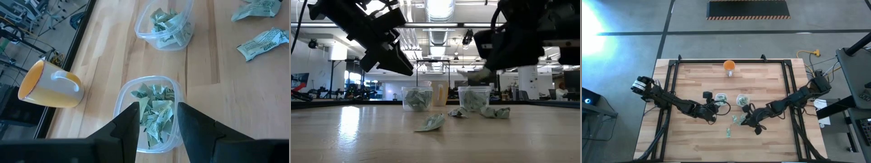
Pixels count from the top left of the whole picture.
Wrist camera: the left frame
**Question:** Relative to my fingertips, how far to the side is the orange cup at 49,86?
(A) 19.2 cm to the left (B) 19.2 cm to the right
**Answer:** (A)

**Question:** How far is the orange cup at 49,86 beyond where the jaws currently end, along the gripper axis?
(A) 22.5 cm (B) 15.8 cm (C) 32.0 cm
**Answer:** (B)

